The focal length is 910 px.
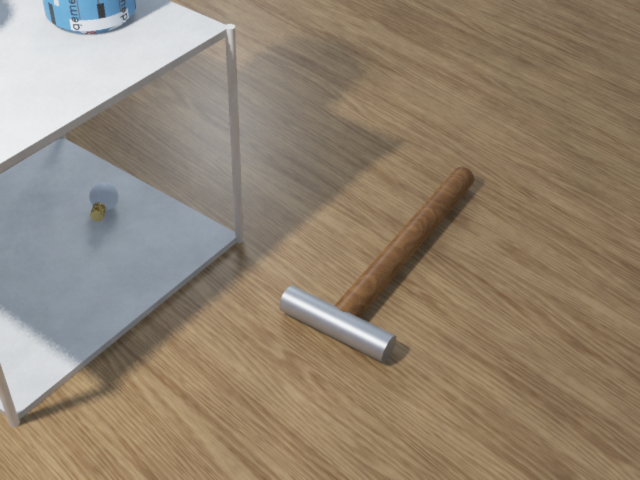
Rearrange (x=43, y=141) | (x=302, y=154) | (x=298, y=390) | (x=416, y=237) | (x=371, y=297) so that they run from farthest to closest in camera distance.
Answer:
(x=302, y=154) > (x=416, y=237) > (x=371, y=297) > (x=298, y=390) > (x=43, y=141)

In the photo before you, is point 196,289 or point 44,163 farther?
point 44,163

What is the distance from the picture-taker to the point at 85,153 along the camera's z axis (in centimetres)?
101.9

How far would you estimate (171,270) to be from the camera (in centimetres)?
88.7

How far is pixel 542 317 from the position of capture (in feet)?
2.84

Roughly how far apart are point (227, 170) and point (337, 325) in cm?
27.5

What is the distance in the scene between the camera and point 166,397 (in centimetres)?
78.4

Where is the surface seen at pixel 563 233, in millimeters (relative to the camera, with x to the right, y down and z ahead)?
(254, -7, 953)

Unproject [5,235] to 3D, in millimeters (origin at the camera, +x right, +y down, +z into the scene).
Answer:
(-316, -5, 918)

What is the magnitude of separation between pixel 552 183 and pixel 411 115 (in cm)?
19.3

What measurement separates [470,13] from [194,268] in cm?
62.6

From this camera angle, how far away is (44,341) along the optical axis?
0.82m

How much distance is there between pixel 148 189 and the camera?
0.98 m

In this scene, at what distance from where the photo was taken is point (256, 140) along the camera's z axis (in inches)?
41.63

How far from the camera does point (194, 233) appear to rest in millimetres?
927

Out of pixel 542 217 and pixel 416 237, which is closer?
pixel 416 237

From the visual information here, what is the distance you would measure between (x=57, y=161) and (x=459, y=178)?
44.0 cm

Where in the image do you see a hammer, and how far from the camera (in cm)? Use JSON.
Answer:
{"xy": [376, 278], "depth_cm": 86.3}
